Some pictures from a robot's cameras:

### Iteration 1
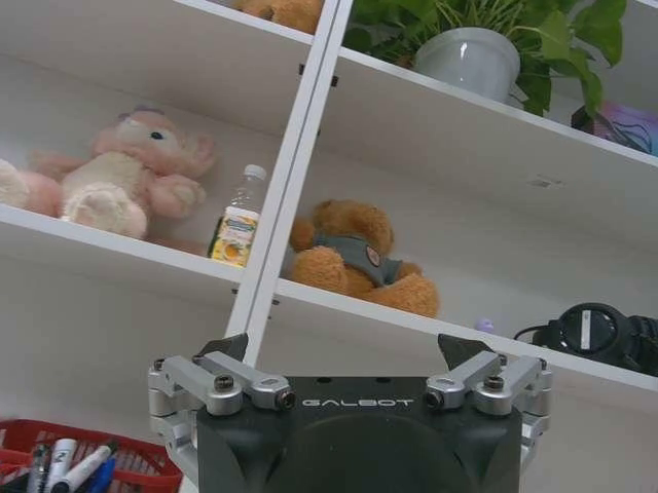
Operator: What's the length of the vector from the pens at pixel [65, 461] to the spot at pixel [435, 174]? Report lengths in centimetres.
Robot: ~69.8 centimetres
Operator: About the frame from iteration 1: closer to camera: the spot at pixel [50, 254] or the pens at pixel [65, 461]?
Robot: The pens at pixel [65, 461]
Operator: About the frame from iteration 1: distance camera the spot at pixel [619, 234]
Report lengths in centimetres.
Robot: ~82.6 centimetres

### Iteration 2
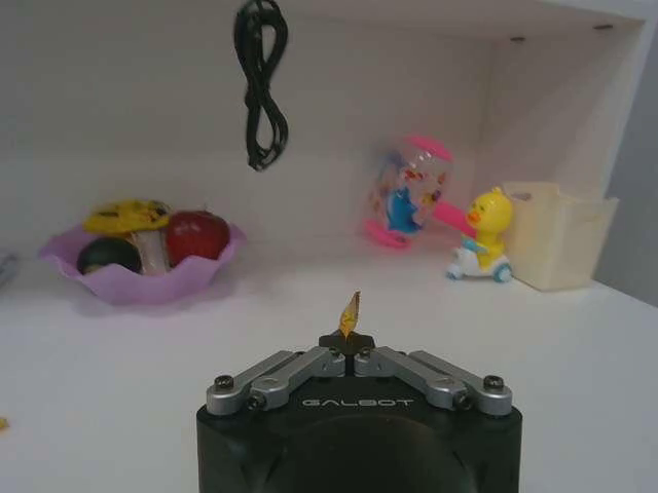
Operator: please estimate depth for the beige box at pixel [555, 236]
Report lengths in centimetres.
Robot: ~49.8 centimetres
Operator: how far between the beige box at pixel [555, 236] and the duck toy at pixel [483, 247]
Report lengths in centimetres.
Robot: ~8.6 centimetres
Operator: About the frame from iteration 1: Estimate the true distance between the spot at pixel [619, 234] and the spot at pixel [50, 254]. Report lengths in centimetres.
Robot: ~101.3 centimetres
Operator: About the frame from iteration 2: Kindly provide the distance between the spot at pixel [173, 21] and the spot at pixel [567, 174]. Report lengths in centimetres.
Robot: ~57.1 centimetres
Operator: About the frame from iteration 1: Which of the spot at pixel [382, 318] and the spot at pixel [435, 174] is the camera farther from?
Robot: The spot at pixel [435, 174]
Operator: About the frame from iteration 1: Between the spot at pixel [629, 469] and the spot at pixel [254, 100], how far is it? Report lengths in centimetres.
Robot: ~92.8 centimetres
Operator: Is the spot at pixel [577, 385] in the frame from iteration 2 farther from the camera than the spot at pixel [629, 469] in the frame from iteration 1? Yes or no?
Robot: No
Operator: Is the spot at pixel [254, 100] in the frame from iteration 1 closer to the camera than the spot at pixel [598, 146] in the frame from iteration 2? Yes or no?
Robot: No
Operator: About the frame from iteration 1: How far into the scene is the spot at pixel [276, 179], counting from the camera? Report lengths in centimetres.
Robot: ~48.3 centimetres
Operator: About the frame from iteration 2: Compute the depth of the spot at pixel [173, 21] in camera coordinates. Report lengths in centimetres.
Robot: ~50.8 centimetres
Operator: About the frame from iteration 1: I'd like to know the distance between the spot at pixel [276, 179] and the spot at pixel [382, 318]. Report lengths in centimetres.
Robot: ~20.7 centimetres
